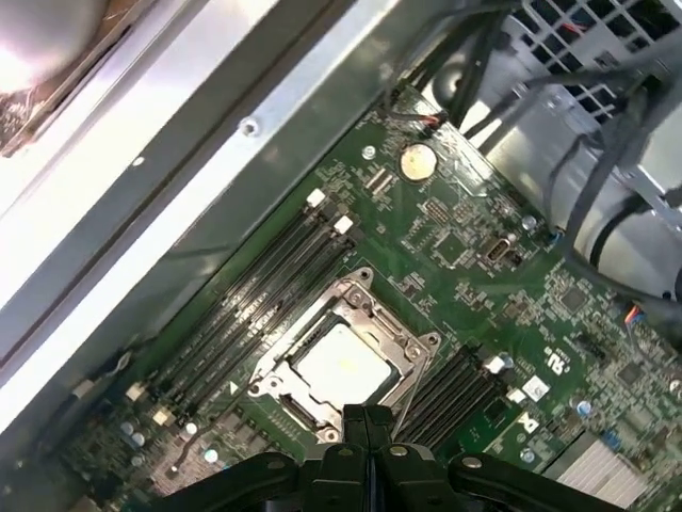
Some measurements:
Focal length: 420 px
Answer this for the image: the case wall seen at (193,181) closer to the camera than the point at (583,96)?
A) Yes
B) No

A

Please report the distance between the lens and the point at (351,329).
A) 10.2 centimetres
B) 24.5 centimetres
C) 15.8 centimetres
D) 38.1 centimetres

B

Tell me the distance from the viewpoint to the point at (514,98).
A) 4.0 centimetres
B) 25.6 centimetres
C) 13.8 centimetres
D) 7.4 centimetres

B

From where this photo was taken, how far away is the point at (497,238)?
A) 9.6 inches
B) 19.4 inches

A

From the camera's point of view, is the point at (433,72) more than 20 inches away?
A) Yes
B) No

B

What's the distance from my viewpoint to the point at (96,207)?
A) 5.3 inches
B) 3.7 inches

B

